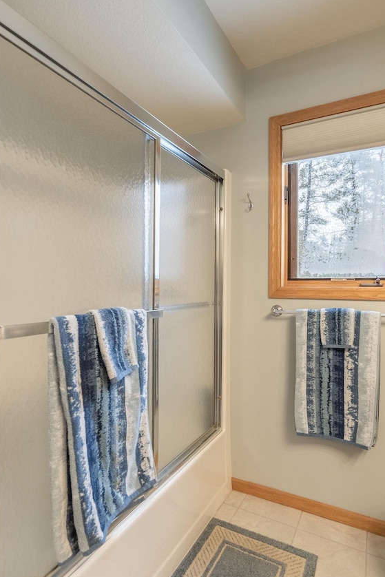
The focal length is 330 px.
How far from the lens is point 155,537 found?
1237 mm

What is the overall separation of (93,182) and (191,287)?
693 millimetres

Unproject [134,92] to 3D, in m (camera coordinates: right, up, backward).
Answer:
(-0.28, 0.94, -1.63)

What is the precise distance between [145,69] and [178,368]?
1.30m

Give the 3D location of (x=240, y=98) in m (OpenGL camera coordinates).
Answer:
(0.25, 1.01, -1.80)

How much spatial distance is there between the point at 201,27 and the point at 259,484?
88.6 inches

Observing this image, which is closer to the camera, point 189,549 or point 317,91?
point 189,549

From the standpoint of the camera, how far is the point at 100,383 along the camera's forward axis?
91cm

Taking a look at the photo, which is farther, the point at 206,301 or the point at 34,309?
the point at 206,301

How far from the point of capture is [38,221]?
896 mm

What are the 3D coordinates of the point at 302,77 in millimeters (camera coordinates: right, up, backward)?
(571, 1090, -1750)

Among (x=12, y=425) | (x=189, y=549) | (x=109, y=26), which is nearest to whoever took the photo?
(x=12, y=425)

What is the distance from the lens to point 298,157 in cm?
175

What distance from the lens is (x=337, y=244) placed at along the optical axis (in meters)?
1.74

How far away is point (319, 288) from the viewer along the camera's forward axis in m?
1.71

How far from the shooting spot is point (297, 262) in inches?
72.2

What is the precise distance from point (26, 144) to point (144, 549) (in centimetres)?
136

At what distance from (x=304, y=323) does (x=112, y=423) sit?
108 cm

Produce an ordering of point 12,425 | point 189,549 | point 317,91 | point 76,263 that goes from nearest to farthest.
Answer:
point 12,425 < point 76,263 < point 189,549 < point 317,91

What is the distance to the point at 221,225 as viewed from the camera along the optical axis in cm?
188

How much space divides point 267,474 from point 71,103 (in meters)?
1.94

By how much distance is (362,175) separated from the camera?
5.54ft

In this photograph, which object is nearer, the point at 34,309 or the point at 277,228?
the point at 34,309
